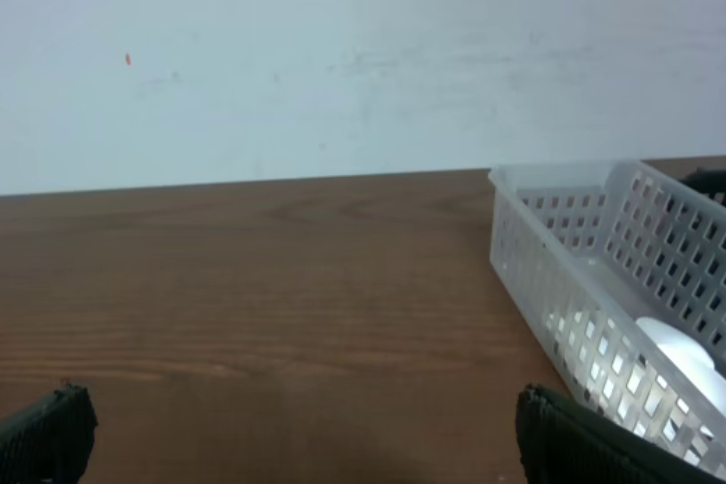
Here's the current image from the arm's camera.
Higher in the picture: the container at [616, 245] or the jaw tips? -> The container at [616, 245].
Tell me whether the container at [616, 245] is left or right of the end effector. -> right
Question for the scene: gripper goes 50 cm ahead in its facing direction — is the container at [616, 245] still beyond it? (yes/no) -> No.
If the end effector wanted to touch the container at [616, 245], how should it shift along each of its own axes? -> Right: 27.9 cm, down: 9.7 cm, forward: 28.6 cm.
